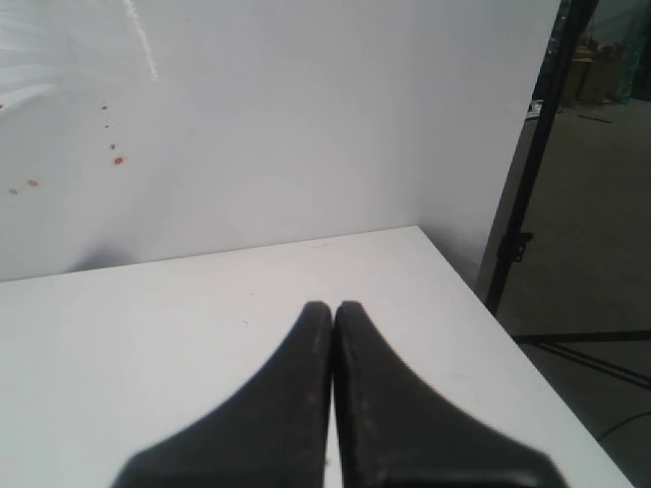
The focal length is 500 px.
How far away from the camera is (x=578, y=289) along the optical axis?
1770 millimetres

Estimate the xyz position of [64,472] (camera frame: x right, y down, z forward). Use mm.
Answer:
(-201, 192, 391)

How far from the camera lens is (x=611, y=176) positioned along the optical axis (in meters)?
2.56

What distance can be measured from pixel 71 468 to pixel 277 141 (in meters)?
0.35

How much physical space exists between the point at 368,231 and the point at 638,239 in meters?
1.84

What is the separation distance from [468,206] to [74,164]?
0.47 m

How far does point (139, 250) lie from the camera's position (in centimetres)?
59.4

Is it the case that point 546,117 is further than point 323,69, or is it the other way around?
point 546,117

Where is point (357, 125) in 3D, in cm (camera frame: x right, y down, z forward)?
(3.7, -11.1, 56.6)

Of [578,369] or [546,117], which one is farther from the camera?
[578,369]

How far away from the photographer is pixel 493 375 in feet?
1.64

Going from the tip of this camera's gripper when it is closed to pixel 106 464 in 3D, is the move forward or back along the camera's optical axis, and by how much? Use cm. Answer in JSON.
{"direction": "forward", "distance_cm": 27.9}

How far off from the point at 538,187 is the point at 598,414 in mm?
1314

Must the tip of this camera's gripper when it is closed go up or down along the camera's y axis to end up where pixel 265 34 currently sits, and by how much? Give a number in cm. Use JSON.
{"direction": "up", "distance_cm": 21.1}

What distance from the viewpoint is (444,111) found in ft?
1.89

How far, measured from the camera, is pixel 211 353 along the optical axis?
49.8 cm

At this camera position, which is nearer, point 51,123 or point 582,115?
point 51,123

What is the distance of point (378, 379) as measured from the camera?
0.08 metres

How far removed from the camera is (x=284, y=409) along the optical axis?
0.231 feet

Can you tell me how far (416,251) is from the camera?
0.66 metres

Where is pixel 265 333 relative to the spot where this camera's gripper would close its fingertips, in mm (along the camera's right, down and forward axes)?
(-63, 81, 404)

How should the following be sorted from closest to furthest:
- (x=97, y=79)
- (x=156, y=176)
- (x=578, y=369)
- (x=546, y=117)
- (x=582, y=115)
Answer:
1. (x=97, y=79)
2. (x=156, y=176)
3. (x=546, y=117)
4. (x=578, y=369)
5. (x=582, y=115)

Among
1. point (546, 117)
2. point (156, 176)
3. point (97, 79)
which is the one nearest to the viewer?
point (97, 79)

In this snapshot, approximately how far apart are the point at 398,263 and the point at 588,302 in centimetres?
136.0

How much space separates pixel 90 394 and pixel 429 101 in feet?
1.48

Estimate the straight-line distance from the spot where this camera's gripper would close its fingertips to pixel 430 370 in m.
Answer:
0.41

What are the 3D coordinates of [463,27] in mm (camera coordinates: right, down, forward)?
(140, -197, 509)
